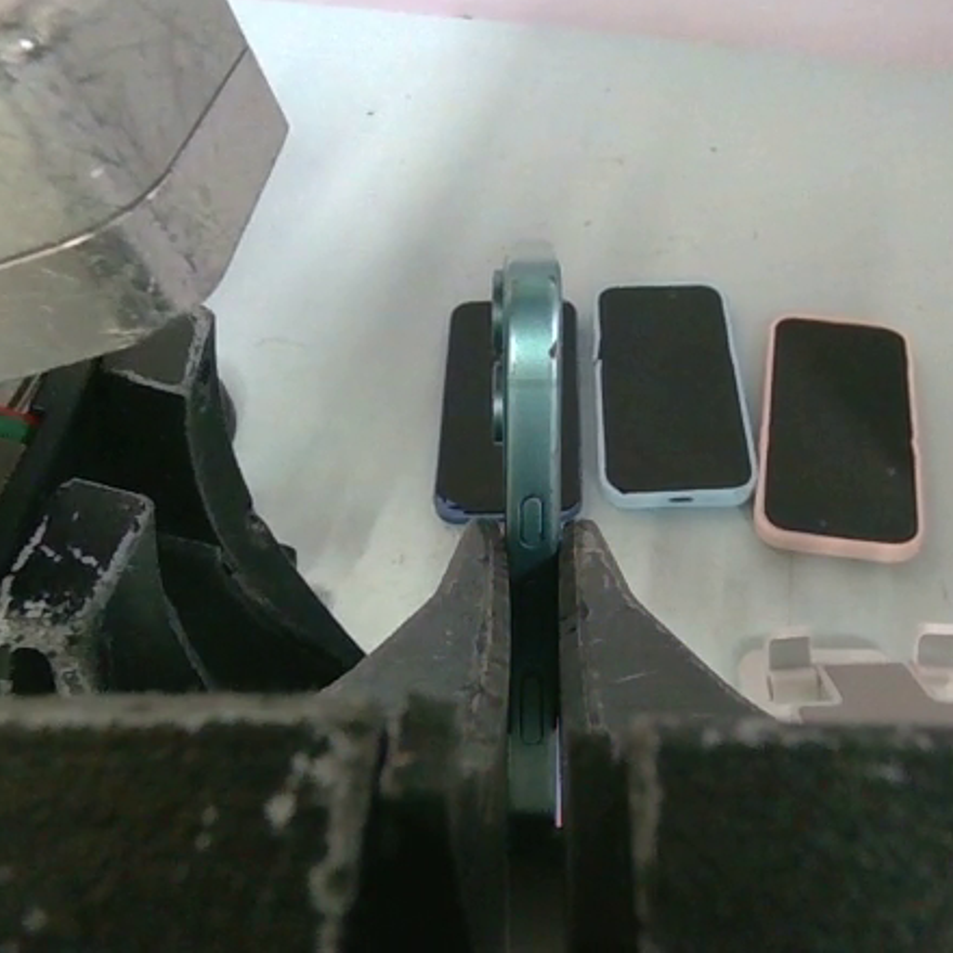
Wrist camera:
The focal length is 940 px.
What's the fingertip-to-target distance if the target is the phone located at [676, 449]?
A: 16.2 cm B: 31.5 cm C: 4.3 cm D: 8.4 cm
-> B
